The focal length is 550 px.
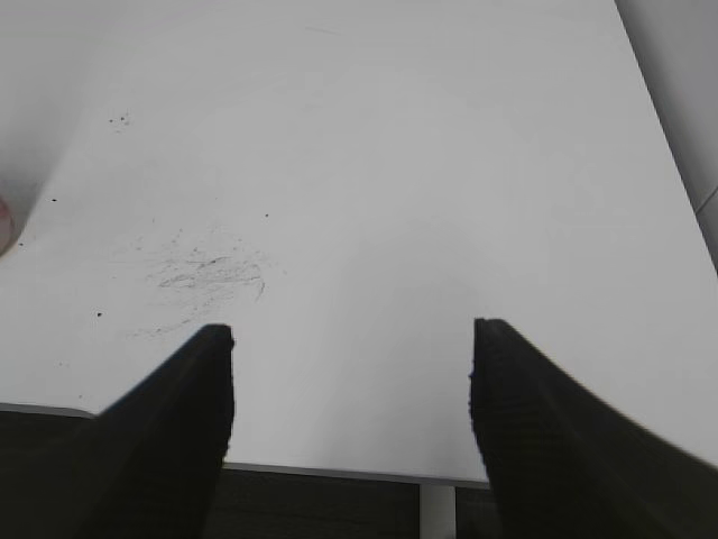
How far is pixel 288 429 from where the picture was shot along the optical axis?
0.342 m

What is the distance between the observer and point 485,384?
10.9cm

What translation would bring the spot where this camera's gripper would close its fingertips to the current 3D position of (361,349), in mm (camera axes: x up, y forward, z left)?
(-43, 252, -1)

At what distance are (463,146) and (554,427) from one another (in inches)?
16.94

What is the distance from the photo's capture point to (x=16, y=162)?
1.505 feet

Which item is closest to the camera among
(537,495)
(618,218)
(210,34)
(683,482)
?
(683,482)

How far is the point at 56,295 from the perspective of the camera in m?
0.388

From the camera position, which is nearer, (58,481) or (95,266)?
(58,481)

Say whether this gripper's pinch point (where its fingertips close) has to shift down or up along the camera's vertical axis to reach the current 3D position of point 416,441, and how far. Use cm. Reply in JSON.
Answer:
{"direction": "down", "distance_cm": 9.3}

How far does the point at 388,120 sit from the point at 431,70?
8.6 cm

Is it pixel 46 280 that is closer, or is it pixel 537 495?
pixel 537 495

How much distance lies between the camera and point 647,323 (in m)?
0.394

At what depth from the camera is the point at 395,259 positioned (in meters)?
0.417

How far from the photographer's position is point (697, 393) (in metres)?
0.366

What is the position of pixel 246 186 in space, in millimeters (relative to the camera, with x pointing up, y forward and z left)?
(51, 454, 95)

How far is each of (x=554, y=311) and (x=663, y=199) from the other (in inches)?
6.16

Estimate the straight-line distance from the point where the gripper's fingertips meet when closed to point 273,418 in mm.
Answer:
244

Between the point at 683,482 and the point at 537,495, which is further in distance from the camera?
the point at 537,495

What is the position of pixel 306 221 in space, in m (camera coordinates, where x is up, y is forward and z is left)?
(0.021, 0.435, 0.043)

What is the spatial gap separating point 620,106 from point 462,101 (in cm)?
15.1

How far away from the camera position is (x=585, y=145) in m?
0.495

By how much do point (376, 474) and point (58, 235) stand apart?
0.956ft

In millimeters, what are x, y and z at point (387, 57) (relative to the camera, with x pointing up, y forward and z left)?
(192, 557, -26)

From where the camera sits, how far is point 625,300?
1.325ft

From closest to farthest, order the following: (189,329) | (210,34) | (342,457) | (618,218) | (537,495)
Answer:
(537,495) < (342,457) < (189,329) < (618,218) < (210,34)

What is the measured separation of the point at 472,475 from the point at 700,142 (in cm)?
37.9

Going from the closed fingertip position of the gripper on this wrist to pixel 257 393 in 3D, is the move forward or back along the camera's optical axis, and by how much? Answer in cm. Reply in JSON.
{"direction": "forward", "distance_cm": 23.2}
